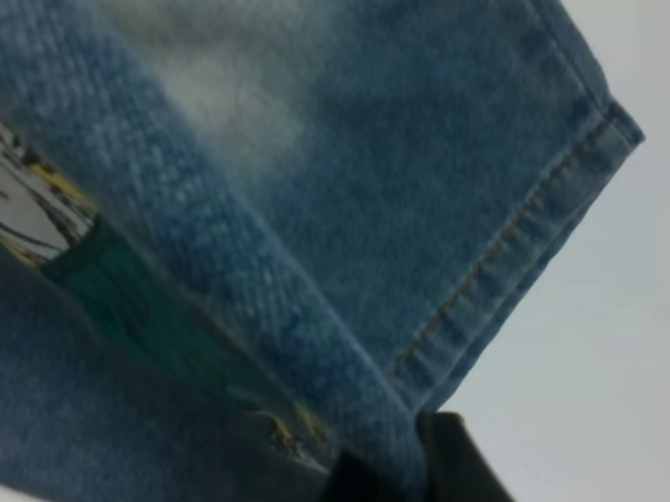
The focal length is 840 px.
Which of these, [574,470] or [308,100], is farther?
[574,470]

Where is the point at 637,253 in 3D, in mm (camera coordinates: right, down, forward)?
(114, 1, 316)

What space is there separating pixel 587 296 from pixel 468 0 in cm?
11.6

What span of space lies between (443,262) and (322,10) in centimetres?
8.9

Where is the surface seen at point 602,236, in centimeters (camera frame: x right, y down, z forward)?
(9.8, -0.5, 30.6)

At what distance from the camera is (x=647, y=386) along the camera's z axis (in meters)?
0.330

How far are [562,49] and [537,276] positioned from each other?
78 mm

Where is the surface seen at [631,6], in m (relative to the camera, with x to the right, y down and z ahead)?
(0.105, -0.086, 0.296)

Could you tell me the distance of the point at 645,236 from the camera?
316mm

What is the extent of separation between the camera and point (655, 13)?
302mm

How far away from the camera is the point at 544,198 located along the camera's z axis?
0.947 feet

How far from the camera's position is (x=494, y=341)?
294 millimetres

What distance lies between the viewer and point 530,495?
12.41 inches

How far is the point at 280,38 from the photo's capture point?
0.808 feet

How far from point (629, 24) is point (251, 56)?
14.0 cm

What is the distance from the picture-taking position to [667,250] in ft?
1.057

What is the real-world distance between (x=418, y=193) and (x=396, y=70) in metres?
0.039

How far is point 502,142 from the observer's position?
0.923ft

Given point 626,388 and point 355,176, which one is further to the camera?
point 626,388

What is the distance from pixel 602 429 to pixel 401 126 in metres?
0.149

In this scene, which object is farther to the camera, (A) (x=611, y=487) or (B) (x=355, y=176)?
(A) (x=611, y=487)
